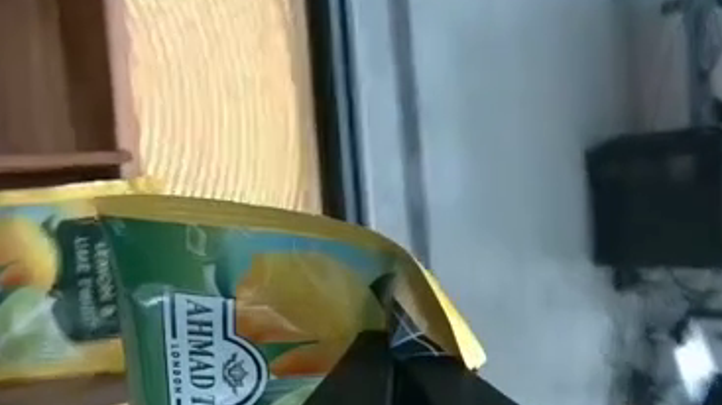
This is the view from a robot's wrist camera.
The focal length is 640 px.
(1) Estimate how far from the lens the spot at pixel x=435, y=162 is. Use a full sentence.
Solution: Along the camera's viewing axis, the spot at pixel x=435, y=162 is 1.79 m out.
(2) Please report the distance between the lens and the spot at pixel x=414, y=144. Use a full sentence.
Solution: As far as I can tell, the spot at pixel x=414, y=144 is 1.73 m from the camera.
(3) Relative to the camera, is the spot at pixel x=380, y=366 nearer than the spot at pixel x=644, y=195?
Solution: yes
(4) Which is nearer to the camera, would you say: the spot at pixel x=628, y=331 or the spot at pixel x=512, y=152? Use a full sentence.
Solution: The nearer to the camera, of the spot at pixel x=628, y=331 and the spot at pixel x=512, y=152, is the spot at pixel x=512, y=152.
(5) Is the spot at pixel x=541, y=398 more than 1 m from where the picture was taken?
Solution: yes
(6) how far apart the spot at pixel x=541, y=398 and the spot at pixel x=628, y=331
Use a full sentence.
Solution: In the real scene, the spot at pixel x=541, y=398 and the spot at pixel x=628, y=331 are separated by 0.72 m, point to point.
